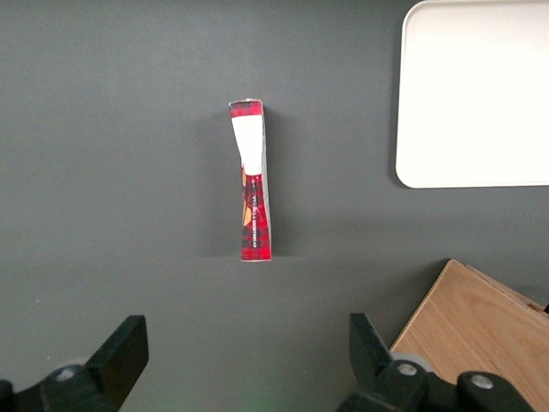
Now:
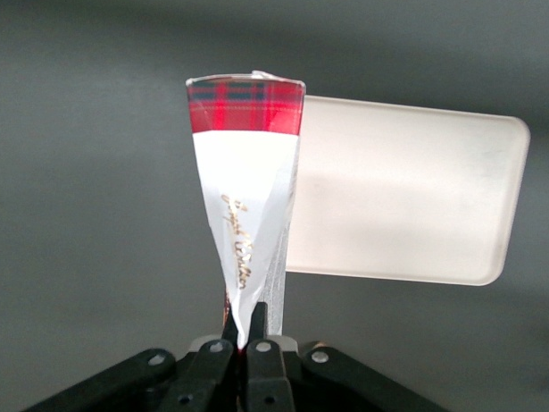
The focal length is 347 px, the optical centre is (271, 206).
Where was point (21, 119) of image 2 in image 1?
[145, 64]
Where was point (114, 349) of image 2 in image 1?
[249, 286]
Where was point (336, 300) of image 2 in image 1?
[467, 214]
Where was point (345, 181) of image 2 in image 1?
[473, 89]
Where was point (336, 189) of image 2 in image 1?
[464, 98]
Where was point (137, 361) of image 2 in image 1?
on the gripper
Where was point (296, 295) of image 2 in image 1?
[426, 213]
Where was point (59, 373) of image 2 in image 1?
[198, 313]
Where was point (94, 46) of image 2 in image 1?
out of view
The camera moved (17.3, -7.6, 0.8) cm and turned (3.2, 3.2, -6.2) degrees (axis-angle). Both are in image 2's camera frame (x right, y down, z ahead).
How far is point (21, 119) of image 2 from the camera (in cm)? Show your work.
Match in image 1: (145, 64)
Lens distortion: small
With the camera's turn undone = (145, 64) rotated by (-3.2, -3.2, 6.2) degrees = (141, 70)
Parallax in x = 141 - 21 = 120 px
Pixels from centre = 141 - 271 = -130 px
Depth = (focal length * move right - pixels from centre * move ahead) / parallax = (347 * 17.3 - (-130) * 0.8) / 120 = (6003.1 - (-104)) / 120 = 6107.1 / 120 = 50.9 cm
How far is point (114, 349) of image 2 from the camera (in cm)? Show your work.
Match in image 1: (249, 286)
Lens distortion: small
With the camera's turn undone = (249, 286) rotated by (-3.2, -3.2, 6.2) degrees = (219, 303)
Parallax in x = 219 - 114 = 105 px
Pixels from centre = 219 - 271 = -52 px
Depth = (focal length * move right - pixels from centre * move ahead) / parallax = (347 * 17.3 - (-52) * 0.8) / 105 = (6003.1 - (-41.6)) / 105 = 6044.7 / 105 = 57.6 cm
